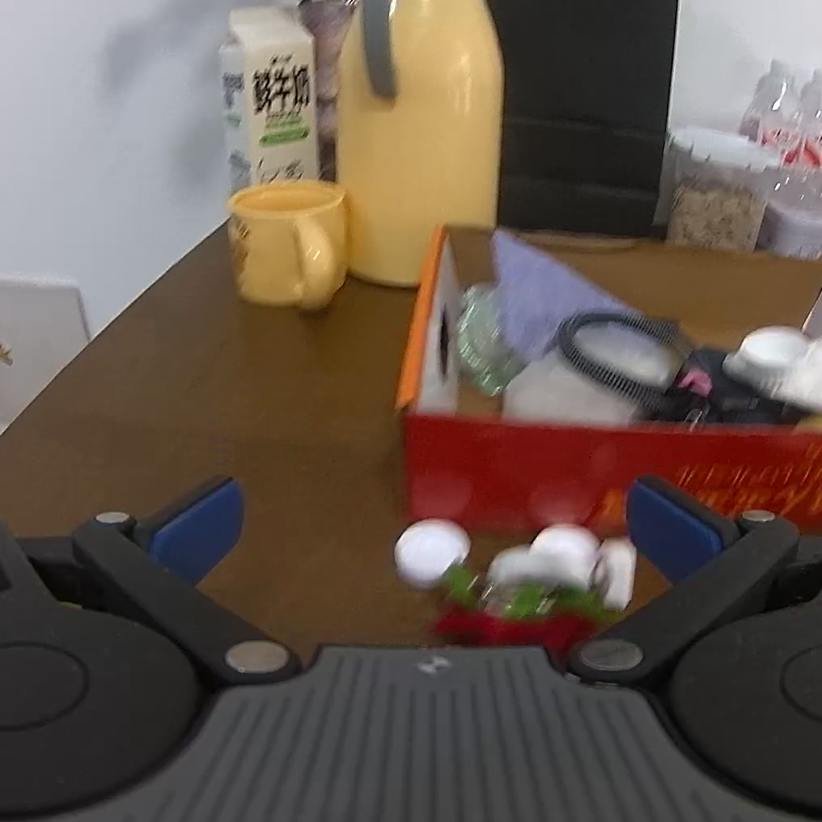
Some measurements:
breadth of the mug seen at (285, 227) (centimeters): 9.2
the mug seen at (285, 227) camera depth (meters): 0.437
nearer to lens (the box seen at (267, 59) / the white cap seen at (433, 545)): white cap
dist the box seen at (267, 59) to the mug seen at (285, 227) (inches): 7.5
